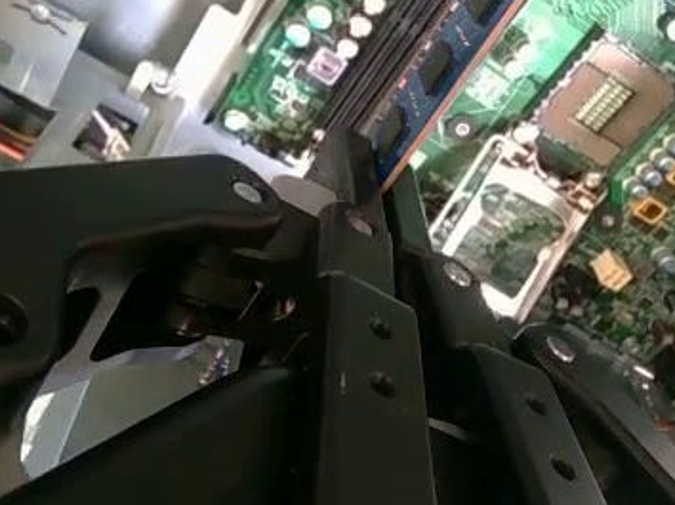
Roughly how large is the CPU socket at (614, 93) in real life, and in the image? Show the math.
True span ≈ 3.9 cm
Opposite edges: (571, 146), (641, 61)
Span in the image = √((641 − 571)² + (146 − 61)²) = 110 px
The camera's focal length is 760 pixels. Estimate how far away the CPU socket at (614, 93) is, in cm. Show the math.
Depth = focal length × true span ÷ span in the image = 760 × 3.9 ÷ 110 = 26.9 cm
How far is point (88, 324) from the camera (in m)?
0.094
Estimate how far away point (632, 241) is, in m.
0.312
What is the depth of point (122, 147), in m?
0.253
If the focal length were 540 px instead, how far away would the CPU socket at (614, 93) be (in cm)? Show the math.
Depth = focal length × true span ÷ span in the image = 540 × 3.9 ÷ 110 = 19.1 cm
